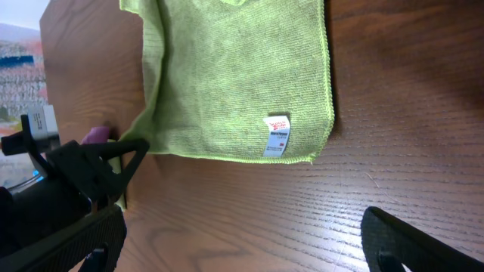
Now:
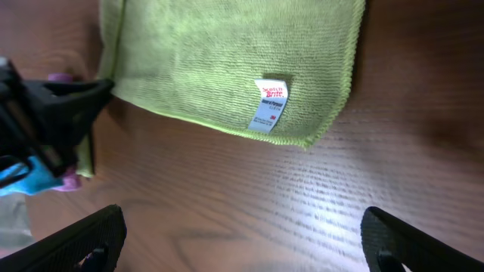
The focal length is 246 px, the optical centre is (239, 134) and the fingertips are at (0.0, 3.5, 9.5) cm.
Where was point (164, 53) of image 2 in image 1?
[190, 108]
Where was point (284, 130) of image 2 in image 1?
[292, 152]
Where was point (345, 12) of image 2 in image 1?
[317, 62]
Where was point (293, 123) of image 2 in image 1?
[298, 146]
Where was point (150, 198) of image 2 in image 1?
[173, 225]
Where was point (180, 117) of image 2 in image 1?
[205, 156]
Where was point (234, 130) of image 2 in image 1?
[251, 159]
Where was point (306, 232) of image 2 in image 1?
[300, 245]
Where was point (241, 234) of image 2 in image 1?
[246, 250]
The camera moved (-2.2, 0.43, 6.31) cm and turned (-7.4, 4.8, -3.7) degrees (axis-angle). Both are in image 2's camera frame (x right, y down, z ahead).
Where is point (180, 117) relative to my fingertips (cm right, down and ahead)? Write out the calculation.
Match in image 1: (205, 156)
Lens distortion: small
Corrected for the turn = (205, 156) rotated by (7.4, -4.8, 3.7) degrees = (183, 121)
Disparity in y = 121 - 117 = 4 px, too small to triangulate
Estimated depth ≈ 21.5 cm
Right of the camera = (x - centre x) * depth / focal length = (180 - 239) * 21.5 / 246 = -5.2 cm
Down from the camera = (y - centre y) * depth / focal length = (117 - 134) * 21.5 / 246 = -1.5 cm
From the fingertips = (right, down, depth) - fingertips = (-5.2, -1.5, 21.5) - (0.0, 3.5, 9.5) = (-5.2, -5.0, 12.0) cm
Would closing now pinch that exact spot? no
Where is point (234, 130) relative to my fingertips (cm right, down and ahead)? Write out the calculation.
Match in image 1: (251, 159)
Lens distortion: small
Corrected for the turn = (251, 159) rotated by (7.4, -4.8, 3.7) degrees = (230, 127)
Disparity in x = 230 - 234 = -4 px, too small to triangulate
Estimated depth ≈ 18.3 cm
Right of the camera = (x - centre x) * depth / focal length = (234 - 239) * 18.3 / 246 = -0.4 cm
Down from the camera = (y - centre y) * depth / focal length = (130 - 134) * 18.3 / 246 = -0.3 cm
From the fingertips = (right, down, depth) - fingertips = (-0.4, -0.3, 18.3) - (0.0, 3.5, 9.5) = (-0.4, -3.8, 8.8) cm
Would closing now pinch that exact spot? no
